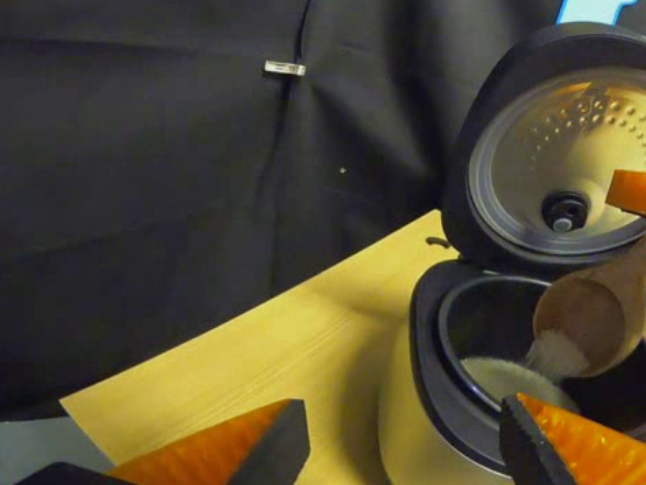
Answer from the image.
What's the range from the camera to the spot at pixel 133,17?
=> 56.3 centimetres
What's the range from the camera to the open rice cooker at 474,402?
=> 23.8 centimetres
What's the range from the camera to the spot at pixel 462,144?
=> 30.8 centimetres
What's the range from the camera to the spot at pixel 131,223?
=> 78.0 centimetres
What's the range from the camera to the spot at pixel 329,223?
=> 103.9 centimetres
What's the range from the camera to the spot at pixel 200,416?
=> 35.7 centimetres
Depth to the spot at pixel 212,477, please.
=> 9.6 centimetres
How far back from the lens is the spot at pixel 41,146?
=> 56.2 centimetres
